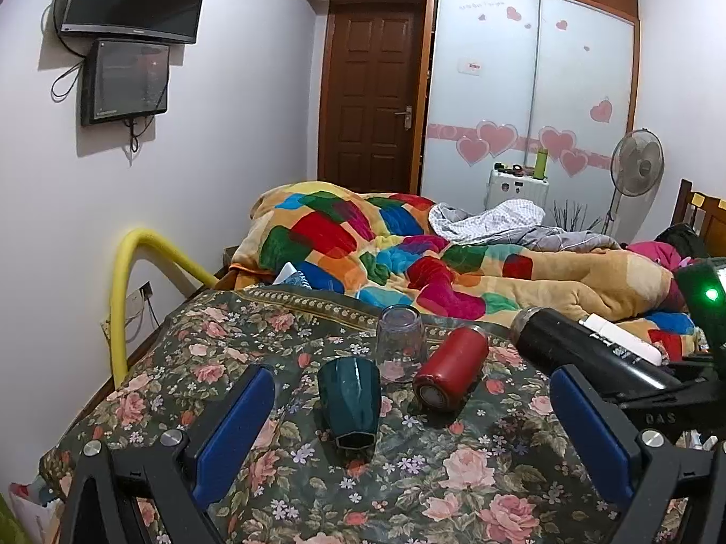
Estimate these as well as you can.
(1) Please state how far the floral cloth at (472, 515) has to travel left/right, up/down and forward/back, in directions relative to the camera, to get to the red bottle at (443, 382).
a. 2 cm to the right, 12 cm up, 9 cm forward b. 2 cm to the left, 12 cm down, 9 cm forward c. 2 cm to the right, 12 cm down, 9 cm forward d. 2 cm to the left, 12 cm up, 9 cm forward
Solution: d. 2 cm to the left, 12 cm up, 9 cm forward
(2) In this gripper camera view, is the red bottle too wide to fit between fingers that open to 4 cm?
a. No b. Yes
Solution: b. Yes
